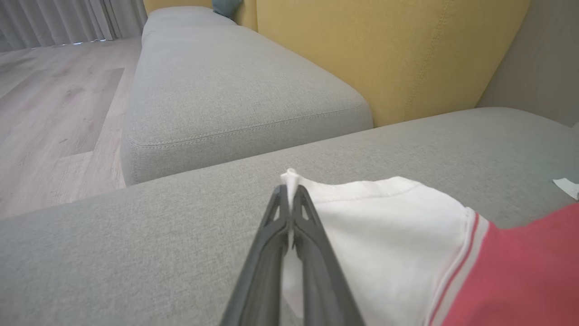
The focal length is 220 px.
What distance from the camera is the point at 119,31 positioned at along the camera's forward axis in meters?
2.52

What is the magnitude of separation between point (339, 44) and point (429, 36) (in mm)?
278

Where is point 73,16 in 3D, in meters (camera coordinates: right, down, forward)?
(-2.405, -1.726, 2.268)

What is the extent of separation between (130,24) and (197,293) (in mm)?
3549

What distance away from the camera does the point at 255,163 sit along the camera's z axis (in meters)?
0.29

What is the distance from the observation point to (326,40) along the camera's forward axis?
0.69 meters

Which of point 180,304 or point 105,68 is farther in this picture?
point 105,68

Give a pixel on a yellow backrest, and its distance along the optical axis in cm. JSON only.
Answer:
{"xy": [385, 59], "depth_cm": 51.5}

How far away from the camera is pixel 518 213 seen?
0.21 m

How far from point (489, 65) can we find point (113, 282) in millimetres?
790

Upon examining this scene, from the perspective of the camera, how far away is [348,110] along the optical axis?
503 mm

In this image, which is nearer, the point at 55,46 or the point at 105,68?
the point at 105,68

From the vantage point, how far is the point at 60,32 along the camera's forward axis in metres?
2.30

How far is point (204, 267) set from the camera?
0.17 meters

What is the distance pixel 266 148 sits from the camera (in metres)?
0.43

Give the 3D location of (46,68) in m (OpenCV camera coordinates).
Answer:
(-2.035, -0.869, 1.712)

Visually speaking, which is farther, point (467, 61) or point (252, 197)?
point (467, 61)

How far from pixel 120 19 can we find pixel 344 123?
3350 millimetres
